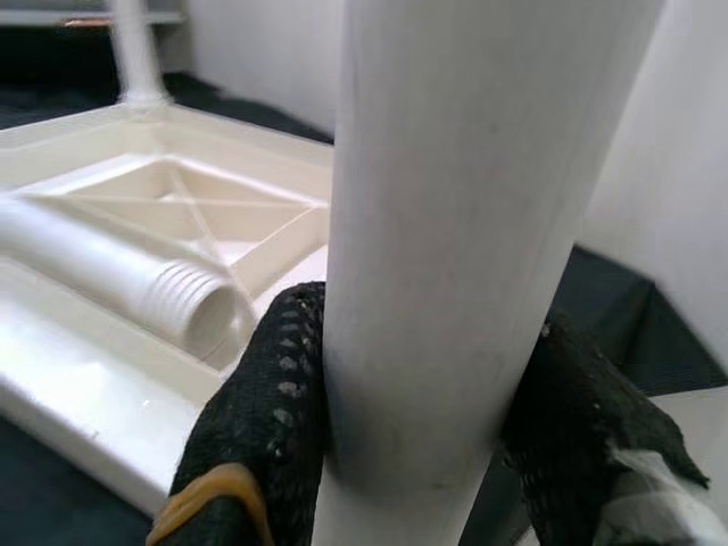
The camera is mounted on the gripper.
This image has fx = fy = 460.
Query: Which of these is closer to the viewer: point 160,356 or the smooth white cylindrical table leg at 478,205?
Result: the smooth white cylindrical table leg at 478,205
